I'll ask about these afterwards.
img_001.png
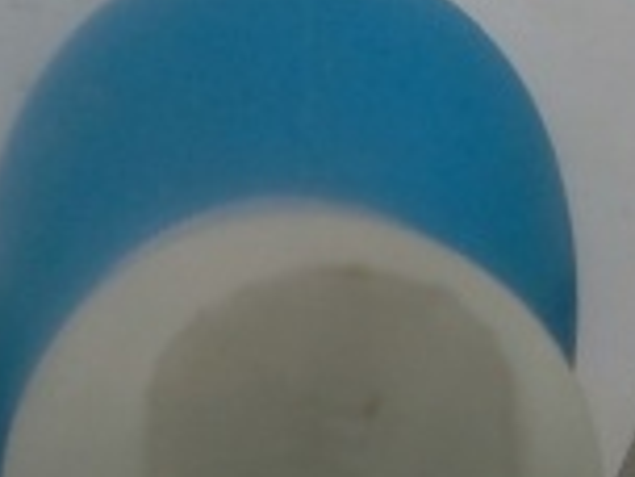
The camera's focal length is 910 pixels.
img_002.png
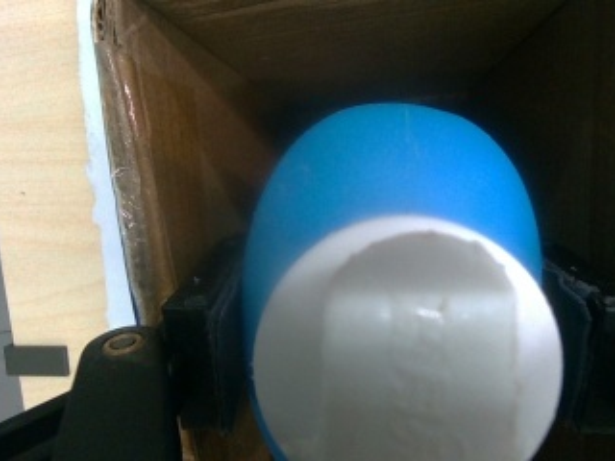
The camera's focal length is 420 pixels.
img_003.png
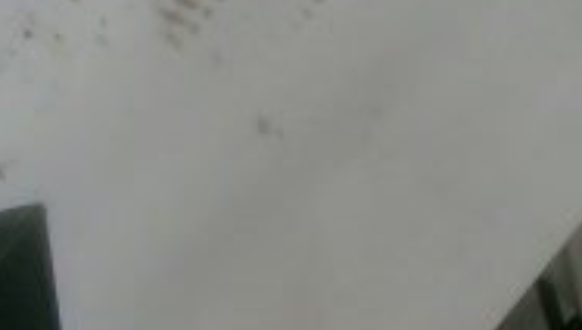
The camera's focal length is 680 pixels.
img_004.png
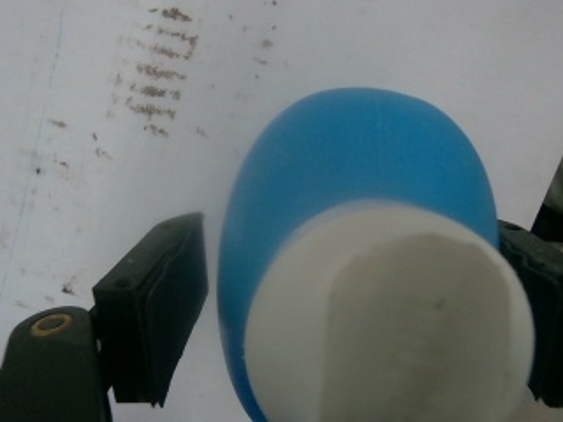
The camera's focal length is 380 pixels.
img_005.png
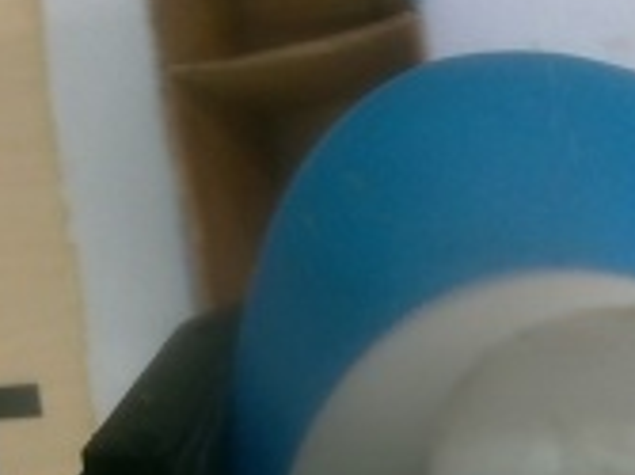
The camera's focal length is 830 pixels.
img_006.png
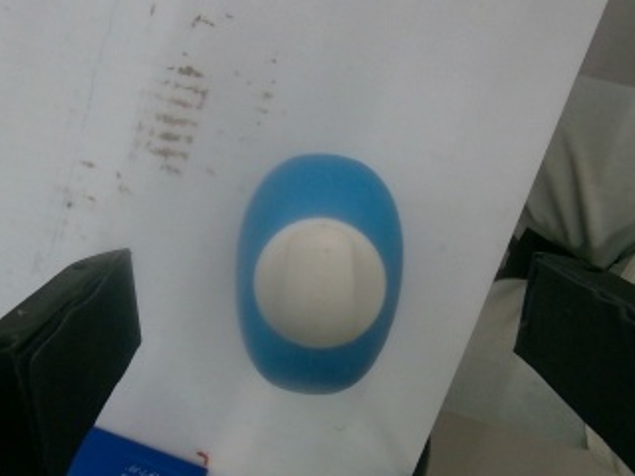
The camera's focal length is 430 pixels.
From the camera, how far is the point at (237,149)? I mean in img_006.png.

287 mm

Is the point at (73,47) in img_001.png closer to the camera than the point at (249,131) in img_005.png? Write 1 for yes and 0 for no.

1

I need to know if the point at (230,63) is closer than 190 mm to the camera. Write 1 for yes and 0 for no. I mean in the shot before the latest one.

0

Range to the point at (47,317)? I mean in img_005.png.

528 mm

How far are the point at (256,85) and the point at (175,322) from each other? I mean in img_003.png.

133 mm

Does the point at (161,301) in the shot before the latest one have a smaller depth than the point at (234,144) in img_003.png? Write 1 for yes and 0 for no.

0

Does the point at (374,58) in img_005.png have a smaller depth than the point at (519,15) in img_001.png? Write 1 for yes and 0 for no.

0

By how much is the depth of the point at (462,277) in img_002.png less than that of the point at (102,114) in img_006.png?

228 mm

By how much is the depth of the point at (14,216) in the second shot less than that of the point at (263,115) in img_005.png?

111 mm

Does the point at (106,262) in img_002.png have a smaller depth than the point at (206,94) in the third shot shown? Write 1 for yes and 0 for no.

1

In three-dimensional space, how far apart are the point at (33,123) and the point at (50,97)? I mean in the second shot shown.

21 mm

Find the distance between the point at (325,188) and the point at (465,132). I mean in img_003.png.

80 mm

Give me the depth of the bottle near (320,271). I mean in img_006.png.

98 mm

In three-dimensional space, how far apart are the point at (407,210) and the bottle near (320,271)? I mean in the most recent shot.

205 mm

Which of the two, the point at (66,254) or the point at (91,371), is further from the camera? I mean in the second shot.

the point at (66,254)

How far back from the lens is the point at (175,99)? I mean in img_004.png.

225 mm

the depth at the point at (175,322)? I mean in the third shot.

356 mm

